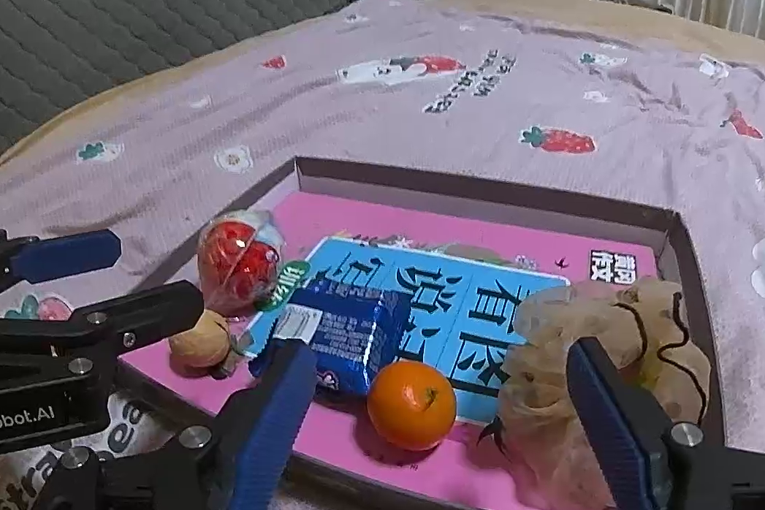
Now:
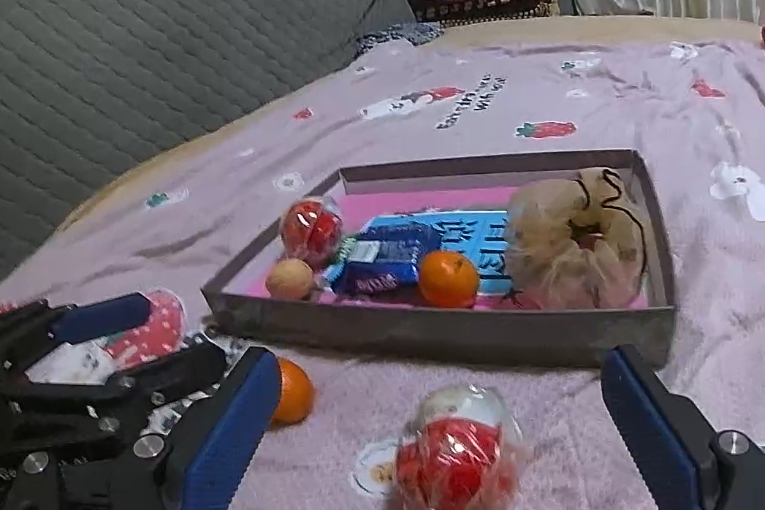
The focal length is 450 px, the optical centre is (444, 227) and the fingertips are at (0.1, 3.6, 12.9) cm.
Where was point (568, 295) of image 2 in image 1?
[580, 473]
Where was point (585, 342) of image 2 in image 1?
out of view
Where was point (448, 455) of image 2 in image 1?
out of view
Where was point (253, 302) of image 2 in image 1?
[144, 380]
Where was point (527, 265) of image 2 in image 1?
[532, 423]
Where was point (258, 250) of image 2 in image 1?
[177, 266]
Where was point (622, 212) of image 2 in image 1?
[686, 375]
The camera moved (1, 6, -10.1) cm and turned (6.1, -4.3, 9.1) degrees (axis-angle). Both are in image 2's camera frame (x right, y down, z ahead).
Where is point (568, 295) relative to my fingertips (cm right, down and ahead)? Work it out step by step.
Same point in image 1: (580, 473)
Lens distortion: too large to triangulate
Estimated depth: about 22.3 cm
Right of the camera: about 6.4 cm
Down from the camera: about 3.5 cm
From the fingertips = (right, down, depth) - fingertips = (6.4, 3.5, 22.3) - (0.1, 3.6, 12.9) = (6.3, -0.1, 9.4) cm
Between the fingers? no
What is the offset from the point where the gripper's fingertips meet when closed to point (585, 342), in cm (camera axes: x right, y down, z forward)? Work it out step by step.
Same point in image 1: out of view, so can't triangulate
Estimated depth: about 20.8 cm
Right of the camera: about 6.9 cm
Down from the camera: about 5.6 cm
From the fingertips = (right, down, depth) - fingertips = (6.9, 5.6, 20.8) - (0.1, 3.6, 12.9) = (6.8, 2.0, 7.9) cm
Between the fingers? no
